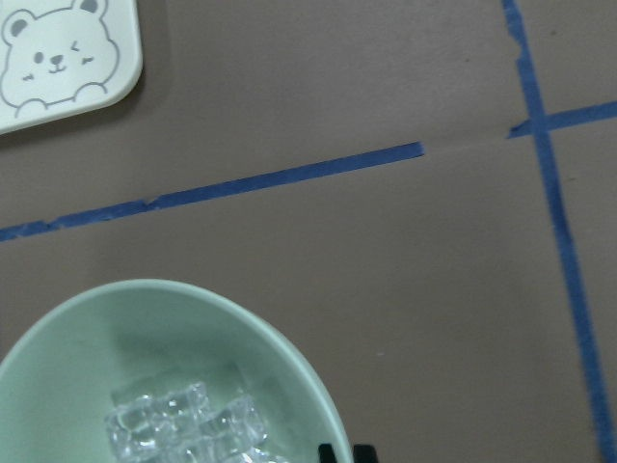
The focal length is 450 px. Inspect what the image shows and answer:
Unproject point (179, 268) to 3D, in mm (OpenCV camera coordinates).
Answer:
(-90, 27, 310)

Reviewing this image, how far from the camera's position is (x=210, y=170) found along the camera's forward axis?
12.38 inches

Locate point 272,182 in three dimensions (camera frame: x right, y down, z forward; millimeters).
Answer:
(-26, -32, 306)

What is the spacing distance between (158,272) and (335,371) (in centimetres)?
14.0

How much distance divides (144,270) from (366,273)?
0.156 m

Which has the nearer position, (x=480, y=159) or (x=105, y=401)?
(x=105, y=401)

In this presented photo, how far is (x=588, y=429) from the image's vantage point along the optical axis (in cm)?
25.7

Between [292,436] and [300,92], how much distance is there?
8.59 inches

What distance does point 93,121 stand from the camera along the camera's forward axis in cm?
33.4

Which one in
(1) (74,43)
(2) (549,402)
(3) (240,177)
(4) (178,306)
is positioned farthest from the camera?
(1) (74,43)

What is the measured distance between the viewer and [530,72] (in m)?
0.285

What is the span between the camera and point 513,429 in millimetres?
264

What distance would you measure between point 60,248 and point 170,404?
18.8cm

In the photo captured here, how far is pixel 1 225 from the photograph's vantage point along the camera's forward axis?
0.337 meters

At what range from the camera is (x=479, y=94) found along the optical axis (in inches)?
11.38

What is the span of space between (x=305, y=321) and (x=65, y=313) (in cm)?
14.4

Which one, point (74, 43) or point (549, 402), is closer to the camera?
point (549, 402)

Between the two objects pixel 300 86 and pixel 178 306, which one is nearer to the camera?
pixel 178 306

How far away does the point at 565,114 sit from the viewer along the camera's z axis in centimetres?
27.9

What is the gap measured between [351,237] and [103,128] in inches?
7.96

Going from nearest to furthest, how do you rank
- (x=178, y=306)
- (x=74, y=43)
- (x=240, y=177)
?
(x=178, y=306), (x=240, y=177), (x=74, y=43)

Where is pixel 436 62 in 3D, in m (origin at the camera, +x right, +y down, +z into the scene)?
(0.084, -0.112, 0.296)

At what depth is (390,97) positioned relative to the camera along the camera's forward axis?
29.9cm
